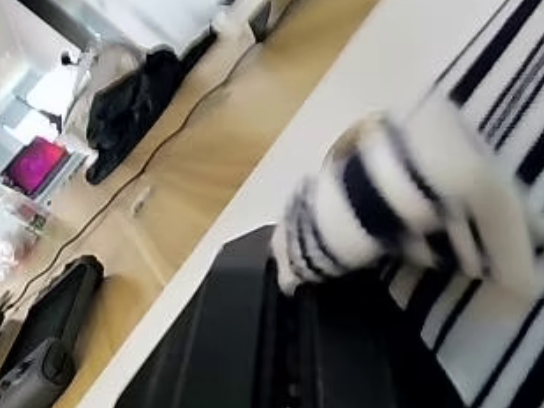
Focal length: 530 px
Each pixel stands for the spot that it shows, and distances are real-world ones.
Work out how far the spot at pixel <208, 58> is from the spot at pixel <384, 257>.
About 1.004 m.

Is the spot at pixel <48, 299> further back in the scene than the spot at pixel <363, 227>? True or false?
True.

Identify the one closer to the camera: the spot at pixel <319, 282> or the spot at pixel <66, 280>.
The spot at pixel <319, 282>.

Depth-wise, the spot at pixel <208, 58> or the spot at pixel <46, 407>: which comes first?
The spot at pixel <46, 407>.

